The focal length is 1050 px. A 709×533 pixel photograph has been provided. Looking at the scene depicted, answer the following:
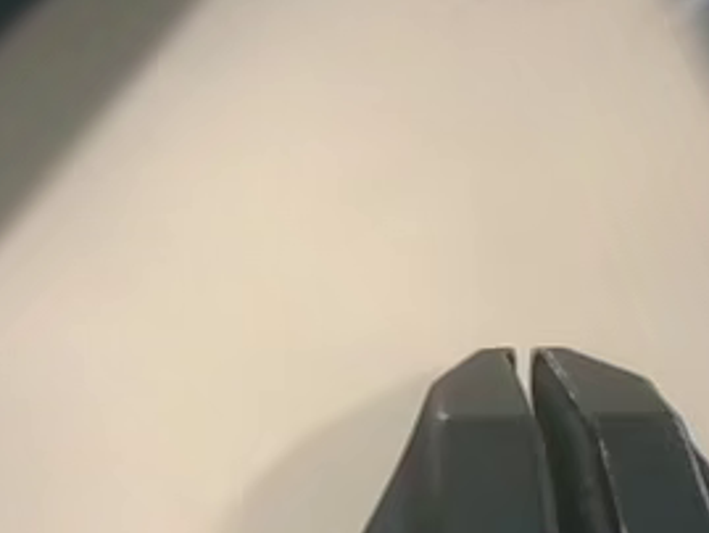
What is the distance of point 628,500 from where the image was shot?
0.213ft

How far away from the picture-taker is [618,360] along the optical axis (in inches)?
4.13

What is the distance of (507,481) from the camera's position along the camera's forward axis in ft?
0.225

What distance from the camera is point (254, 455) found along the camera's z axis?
9.8 cm

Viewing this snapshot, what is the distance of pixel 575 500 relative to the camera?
0.067m
